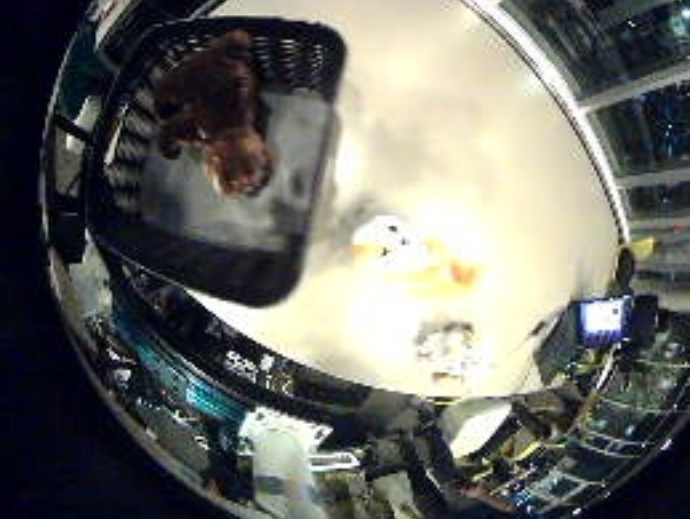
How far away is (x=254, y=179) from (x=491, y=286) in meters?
0.480

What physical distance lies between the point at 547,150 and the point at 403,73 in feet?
1.548

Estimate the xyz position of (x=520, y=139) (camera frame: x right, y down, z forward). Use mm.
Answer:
(416, -264, 293)

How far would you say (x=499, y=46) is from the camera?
21.1 centimetres

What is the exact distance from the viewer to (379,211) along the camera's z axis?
1.024 ft

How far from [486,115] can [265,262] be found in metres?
0.504

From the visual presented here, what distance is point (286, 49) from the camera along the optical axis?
6.42 inches

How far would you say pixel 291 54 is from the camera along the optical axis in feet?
0.565

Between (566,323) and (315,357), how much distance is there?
0.798 metres

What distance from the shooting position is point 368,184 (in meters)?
0.300

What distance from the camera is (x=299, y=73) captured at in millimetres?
210

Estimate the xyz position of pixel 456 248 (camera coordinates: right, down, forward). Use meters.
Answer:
(0.207, -0.010, 0.341)

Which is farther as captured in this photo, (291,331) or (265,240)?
(291,331)

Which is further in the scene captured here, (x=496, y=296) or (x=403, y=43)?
(x=496, y=296)

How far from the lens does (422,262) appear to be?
0.254 meters

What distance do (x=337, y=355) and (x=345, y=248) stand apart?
19.7cm

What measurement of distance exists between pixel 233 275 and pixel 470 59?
0.606 m

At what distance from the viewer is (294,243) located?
311mm

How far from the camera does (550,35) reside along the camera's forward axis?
0.311 meters

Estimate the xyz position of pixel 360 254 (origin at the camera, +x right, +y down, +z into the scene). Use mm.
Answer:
(20, -6, 259)

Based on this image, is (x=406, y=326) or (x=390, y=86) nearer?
(x=390, y=86)
